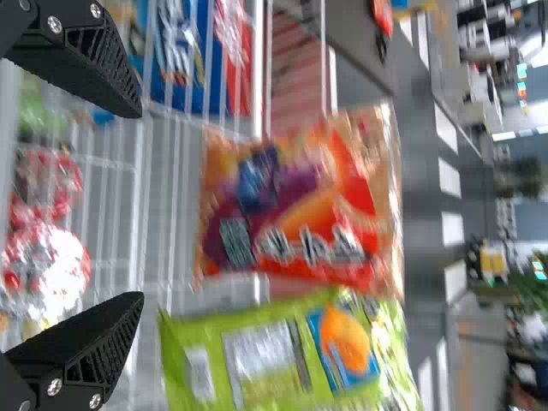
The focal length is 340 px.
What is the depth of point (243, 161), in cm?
30.7
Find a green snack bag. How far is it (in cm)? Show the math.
Location: (326, 350)
Edge pixels: (162, 349), (405, 349)
Apparent size = 405 - 162 = 243 px
True size ≈ 21.6 cm
Distance from the camera = focal length · true size / apparent size = 340 · 21.6 / 243 = 30.2 cm
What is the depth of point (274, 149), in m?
0.302
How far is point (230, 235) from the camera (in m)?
0.302
